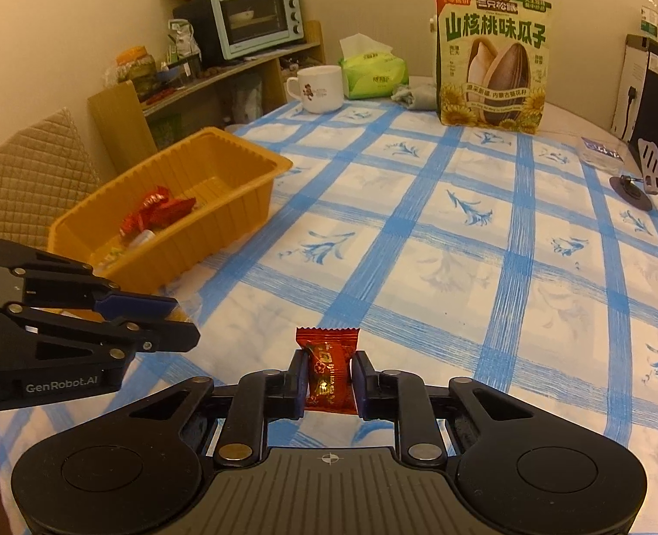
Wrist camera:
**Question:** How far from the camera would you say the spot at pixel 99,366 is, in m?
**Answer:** 0.101 m.

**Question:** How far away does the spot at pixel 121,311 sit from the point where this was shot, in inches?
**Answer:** 6.5 in.

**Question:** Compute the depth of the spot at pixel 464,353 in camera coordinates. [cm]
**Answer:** 20.9 cm.

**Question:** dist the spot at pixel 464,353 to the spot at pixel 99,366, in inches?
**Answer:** 8.6 in.

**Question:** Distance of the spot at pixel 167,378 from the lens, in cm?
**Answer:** 22.0 cm.

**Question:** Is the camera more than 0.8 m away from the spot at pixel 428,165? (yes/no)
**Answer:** No.

